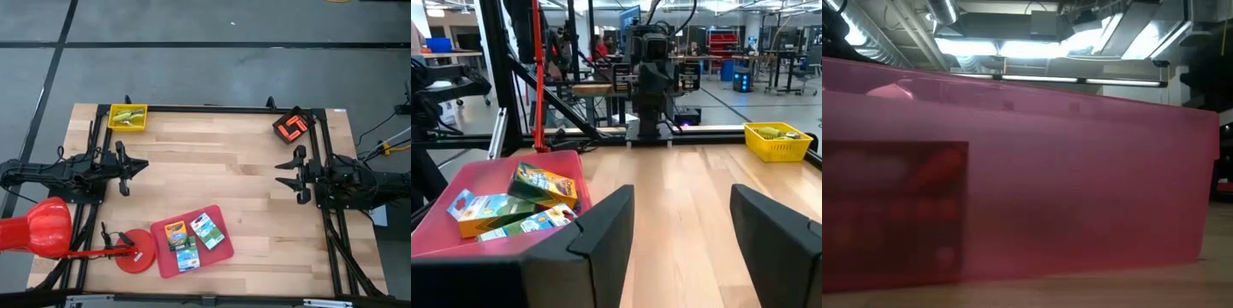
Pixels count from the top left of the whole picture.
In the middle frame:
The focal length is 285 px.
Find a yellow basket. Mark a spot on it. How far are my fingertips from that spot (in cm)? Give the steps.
Where the fingertips would meet: pixel (686, 199), depth ≈ 10.9 cm
Yellow basket: pixel (778, 139), depth ≈ 62.4 cm
Ahead = object depth - fingertip depth = 62.4 - 10.9 = 51.5 cm
Right of the fingertips ≈ 25.2 cm
Down from the fingertips ≈ -4.3 cm
Total distance = √(ahead² + right² + down²) = √(51.5² + 25.2² + (-4.3)²) = 57.5 cm
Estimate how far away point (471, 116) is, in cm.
444.6
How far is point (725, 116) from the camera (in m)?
3.852
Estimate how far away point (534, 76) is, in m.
0.704
